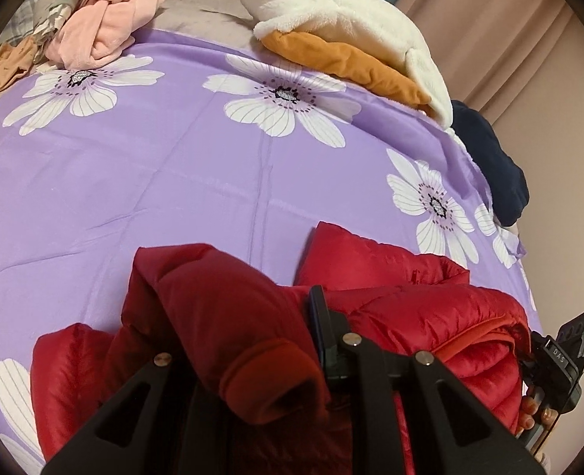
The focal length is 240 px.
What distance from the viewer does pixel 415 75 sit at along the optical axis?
1.065 feet

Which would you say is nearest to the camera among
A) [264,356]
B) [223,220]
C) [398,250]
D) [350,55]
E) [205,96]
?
[264,356]

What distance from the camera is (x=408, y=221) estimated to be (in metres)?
0.28

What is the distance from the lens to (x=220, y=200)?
0.590ft

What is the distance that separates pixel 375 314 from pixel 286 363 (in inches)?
3.25

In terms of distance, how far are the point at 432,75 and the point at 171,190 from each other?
1.686ft

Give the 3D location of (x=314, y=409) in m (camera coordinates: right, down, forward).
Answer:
(0.007, 0.057, 0.064)

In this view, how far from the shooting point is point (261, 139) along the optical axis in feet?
0.79

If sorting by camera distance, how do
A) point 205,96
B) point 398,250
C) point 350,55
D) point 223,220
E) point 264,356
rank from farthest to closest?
point 350,55, point 205,96, point 398,250, point 223,220, point 264,356

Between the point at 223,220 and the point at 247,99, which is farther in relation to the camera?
the point at 247,99

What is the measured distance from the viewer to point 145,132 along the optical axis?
0.601 ft

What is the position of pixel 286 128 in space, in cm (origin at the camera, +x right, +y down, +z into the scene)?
(-0.7, -13.4, 27.2)

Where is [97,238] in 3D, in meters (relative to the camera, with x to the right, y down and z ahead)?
(-0.131, 0.001, 0.122)

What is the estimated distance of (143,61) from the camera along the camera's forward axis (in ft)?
0.81

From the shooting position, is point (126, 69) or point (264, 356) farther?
point (126, 69)

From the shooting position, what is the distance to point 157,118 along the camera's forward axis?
199mm

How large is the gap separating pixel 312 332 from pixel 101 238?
146 mm

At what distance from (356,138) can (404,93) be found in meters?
0.14

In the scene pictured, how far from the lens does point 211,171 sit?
0.19 metres

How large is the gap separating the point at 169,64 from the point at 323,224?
34.7 cm

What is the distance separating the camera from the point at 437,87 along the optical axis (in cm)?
35.6

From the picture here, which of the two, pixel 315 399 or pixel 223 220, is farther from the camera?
pixel 223 220

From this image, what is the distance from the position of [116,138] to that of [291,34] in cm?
27.0
